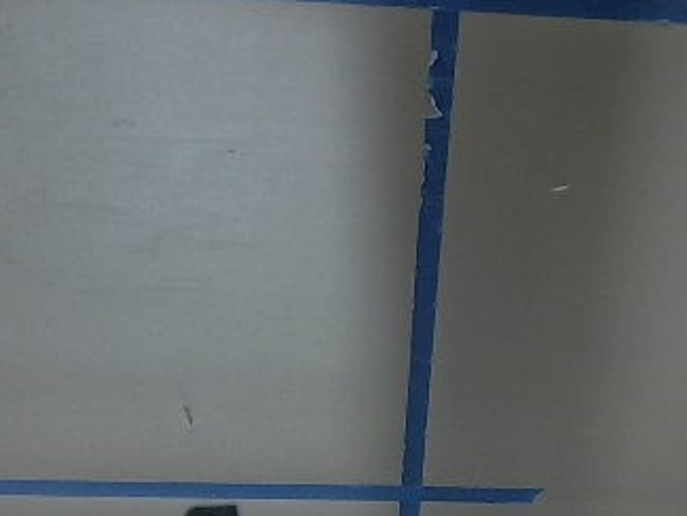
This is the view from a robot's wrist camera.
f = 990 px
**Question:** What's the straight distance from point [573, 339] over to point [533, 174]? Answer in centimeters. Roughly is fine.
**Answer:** roughly 8 cm

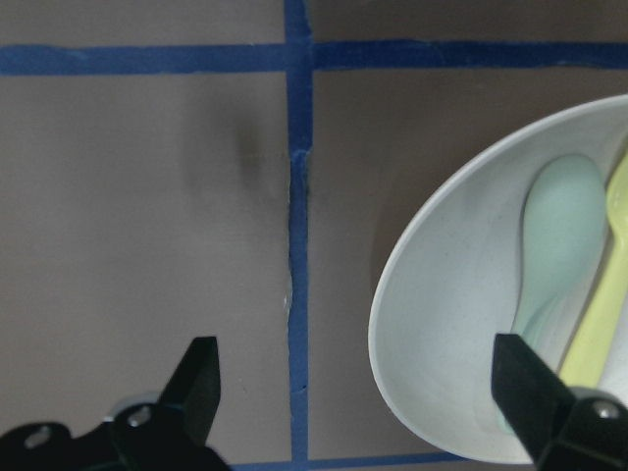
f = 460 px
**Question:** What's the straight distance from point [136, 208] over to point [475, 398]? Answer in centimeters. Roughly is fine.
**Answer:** roughly 20 cm

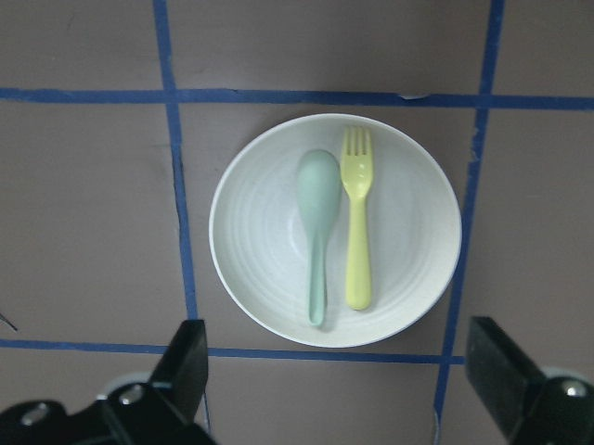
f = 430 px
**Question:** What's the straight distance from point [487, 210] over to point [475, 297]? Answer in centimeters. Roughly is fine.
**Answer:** roughly 8 cm

